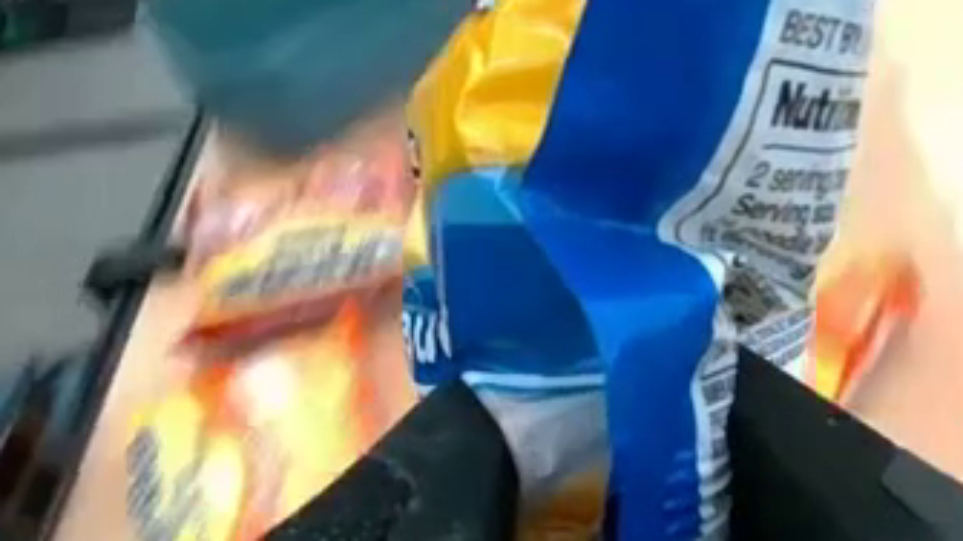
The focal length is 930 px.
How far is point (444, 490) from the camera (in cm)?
6.7
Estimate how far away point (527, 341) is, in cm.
8.1
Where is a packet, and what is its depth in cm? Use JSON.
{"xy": [639, 102], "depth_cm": 8.1}
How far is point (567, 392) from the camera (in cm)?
7.8
